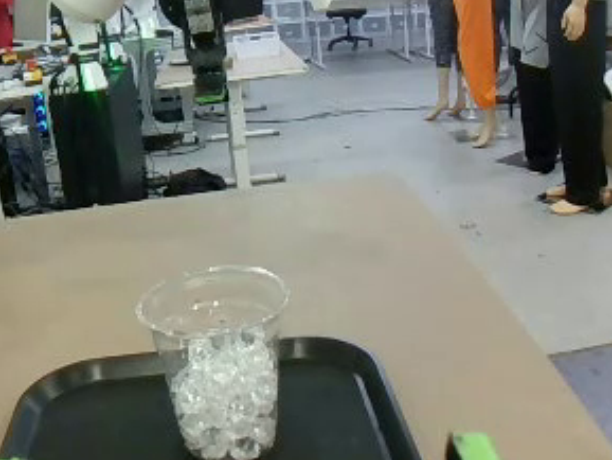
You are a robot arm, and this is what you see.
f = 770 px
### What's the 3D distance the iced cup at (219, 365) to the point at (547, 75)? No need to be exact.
3.5 m.

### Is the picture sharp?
No, it is somewhat soft and grainy, especially in the background.

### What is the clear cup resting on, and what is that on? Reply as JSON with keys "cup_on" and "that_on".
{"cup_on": "black tray", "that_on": "table"}

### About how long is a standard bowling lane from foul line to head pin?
About 18 metres (60 feet)

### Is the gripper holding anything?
No, the gripper doesn't appear to be holding anything.

